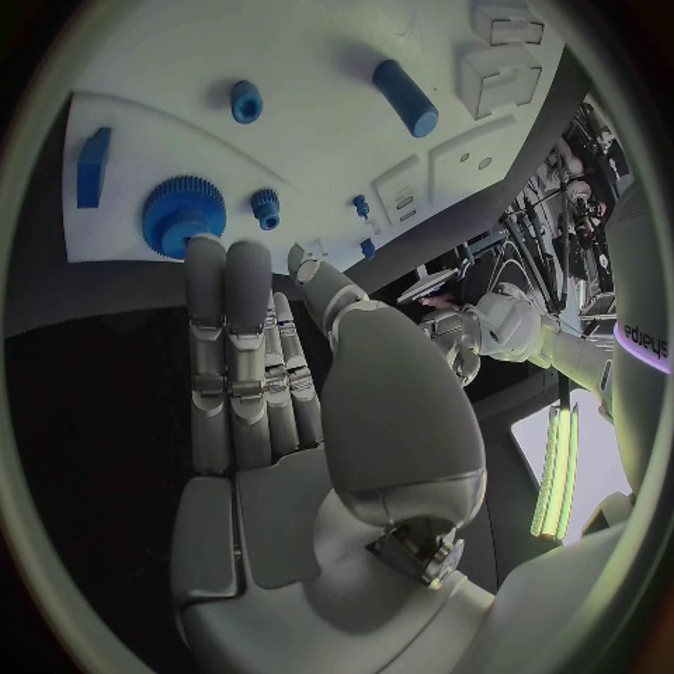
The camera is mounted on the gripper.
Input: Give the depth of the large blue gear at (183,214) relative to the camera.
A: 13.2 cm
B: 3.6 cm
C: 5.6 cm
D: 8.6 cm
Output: D
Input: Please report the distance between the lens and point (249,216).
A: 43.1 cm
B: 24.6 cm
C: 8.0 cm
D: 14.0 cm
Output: D
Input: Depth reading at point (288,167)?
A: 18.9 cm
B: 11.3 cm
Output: B
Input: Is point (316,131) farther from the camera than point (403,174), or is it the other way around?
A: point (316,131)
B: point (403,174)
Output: B
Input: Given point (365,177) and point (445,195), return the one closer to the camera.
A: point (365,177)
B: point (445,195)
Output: A
